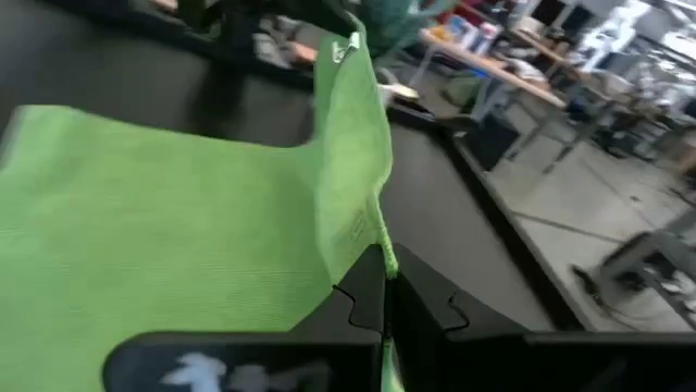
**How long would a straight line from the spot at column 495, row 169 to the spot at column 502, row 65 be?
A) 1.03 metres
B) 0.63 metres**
A)

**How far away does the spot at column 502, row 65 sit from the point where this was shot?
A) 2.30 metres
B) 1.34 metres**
A)

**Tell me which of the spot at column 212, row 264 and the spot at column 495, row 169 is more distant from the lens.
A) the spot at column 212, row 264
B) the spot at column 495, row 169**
B)

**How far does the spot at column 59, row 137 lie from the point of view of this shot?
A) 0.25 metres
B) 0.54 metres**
A)

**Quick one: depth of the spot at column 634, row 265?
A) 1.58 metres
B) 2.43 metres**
B)

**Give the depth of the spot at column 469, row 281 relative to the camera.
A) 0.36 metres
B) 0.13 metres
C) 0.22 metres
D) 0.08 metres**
A)

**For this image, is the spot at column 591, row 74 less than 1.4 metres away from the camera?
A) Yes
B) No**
B)

